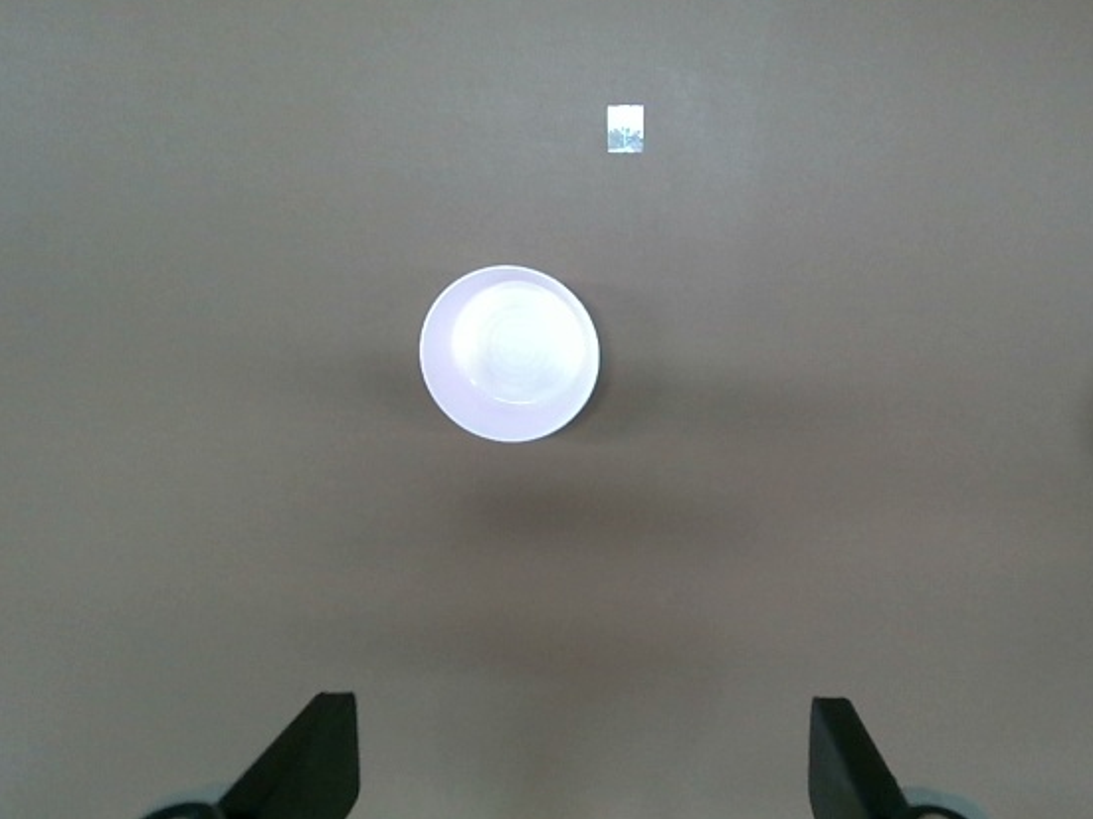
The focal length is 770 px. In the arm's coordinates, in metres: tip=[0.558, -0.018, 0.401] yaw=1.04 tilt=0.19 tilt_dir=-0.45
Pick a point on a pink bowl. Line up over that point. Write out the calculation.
Pink bowl: pixel (509, 355)
Spot straight below the gripper: (612, 353)
Error right in the image ≈ -0.074 m
Error up in the image ≈ 0.000 m
Image right, in the arm's axes = (cos(yaw), sin(yaw)) = (cos(1.04), sin(1.04)) = (0.506, 0.862)
Image up, in the arm's axes = (-sin(yaw), cos(yaw)) = (-0.862, 0.506)
Move = error right × image right + error up × image up = -0.074 × (0.506, 0.862) + 0.000 × (-0.862, 0.506) = (-0.037, -0.064) m
Goal = tip + move = (0.558, -0.018) + (-0.037, -0.064) = (0.521, -0.082) m
Length of the move = √((-0.037)² + (-0.064)²) = 0.074 m
Already lined up (within 0.02 m)? 0.074 ≥ 0.02, so no
